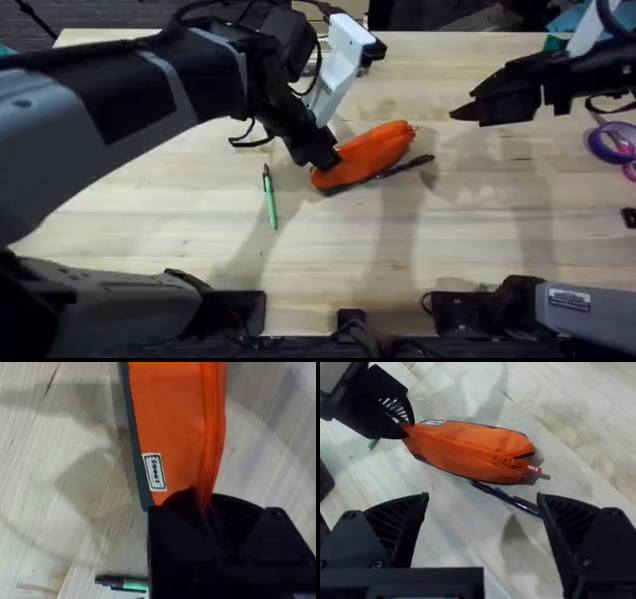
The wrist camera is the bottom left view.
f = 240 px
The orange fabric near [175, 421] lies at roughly 197 millimetres from the camera.
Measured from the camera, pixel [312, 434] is 326 millimetres away.
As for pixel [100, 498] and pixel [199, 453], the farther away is pixel [100, 498].
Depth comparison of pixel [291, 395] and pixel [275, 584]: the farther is pixel [291, 395].
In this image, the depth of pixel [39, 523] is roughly 250 millimetres.
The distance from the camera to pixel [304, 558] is 119 millimetres.
